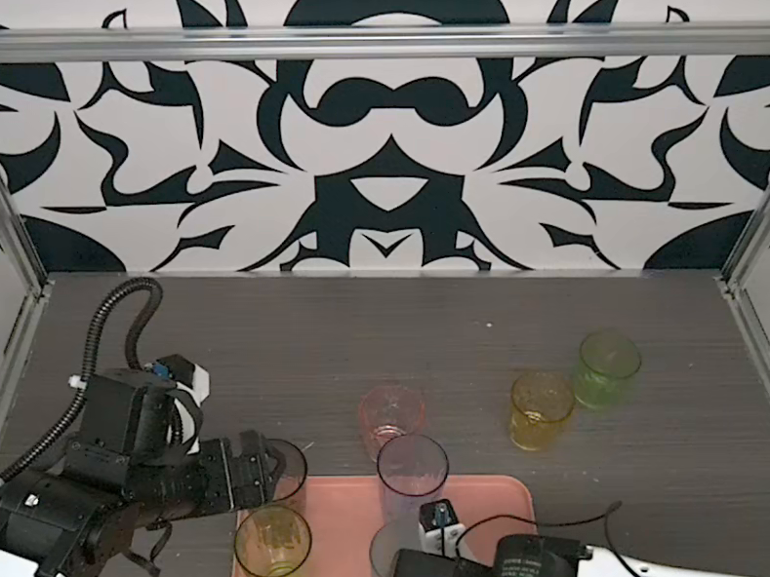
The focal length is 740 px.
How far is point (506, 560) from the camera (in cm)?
52.9
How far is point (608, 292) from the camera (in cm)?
127.0
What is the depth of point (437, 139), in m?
1.095
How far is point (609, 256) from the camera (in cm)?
127.3
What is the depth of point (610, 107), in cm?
105.8
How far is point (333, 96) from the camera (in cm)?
104.1
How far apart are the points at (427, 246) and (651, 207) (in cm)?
36.3
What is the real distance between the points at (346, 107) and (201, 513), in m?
0.651
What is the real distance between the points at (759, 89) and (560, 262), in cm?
38.5
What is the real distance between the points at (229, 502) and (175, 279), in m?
0.686
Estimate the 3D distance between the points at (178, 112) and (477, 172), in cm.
45.7
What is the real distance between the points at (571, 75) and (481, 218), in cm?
26.5
